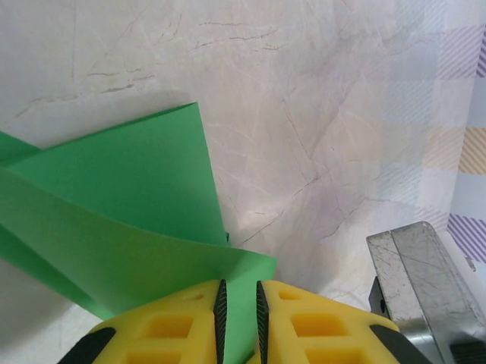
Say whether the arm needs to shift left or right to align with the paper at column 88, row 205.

left

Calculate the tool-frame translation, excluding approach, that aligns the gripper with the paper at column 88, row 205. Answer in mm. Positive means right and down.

[-44, -29]

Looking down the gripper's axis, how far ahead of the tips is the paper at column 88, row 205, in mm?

6

